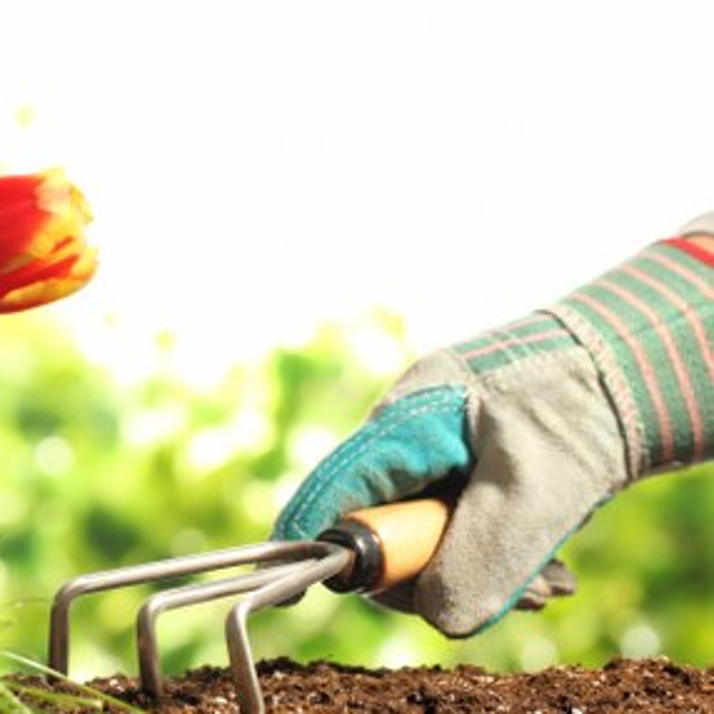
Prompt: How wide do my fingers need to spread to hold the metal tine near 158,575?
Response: 5 mm

